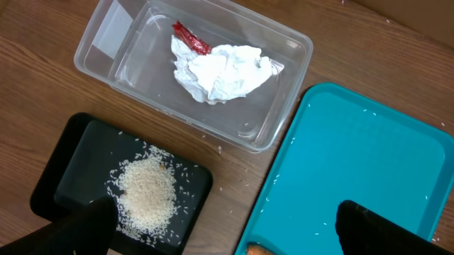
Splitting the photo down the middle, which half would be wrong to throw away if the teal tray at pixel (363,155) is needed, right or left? right
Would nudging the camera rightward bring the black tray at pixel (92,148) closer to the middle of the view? no
